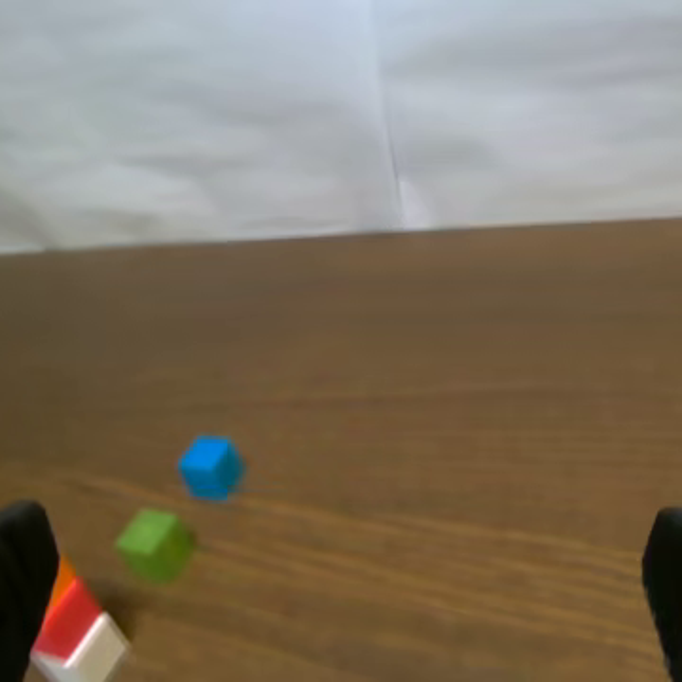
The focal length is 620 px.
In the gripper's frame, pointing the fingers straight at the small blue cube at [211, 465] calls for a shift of 9 centimetres to the left and 17 centimetres down.
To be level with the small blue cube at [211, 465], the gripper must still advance 22 centimetres.
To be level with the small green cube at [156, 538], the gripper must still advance 17 centimetres.
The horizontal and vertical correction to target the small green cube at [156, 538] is 11 centimetres to the left and 18 centimetres down.
